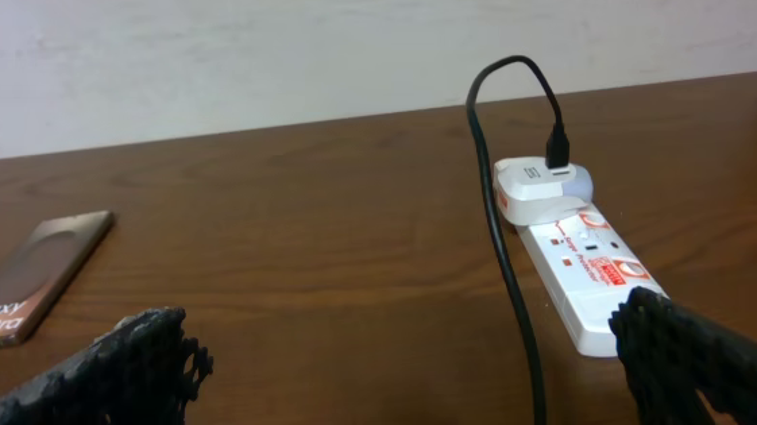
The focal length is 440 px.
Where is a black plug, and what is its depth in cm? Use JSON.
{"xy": [557, 142], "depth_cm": 33.2}
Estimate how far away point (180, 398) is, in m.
0.093
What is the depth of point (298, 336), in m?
0.304
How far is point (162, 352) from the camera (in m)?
0.088
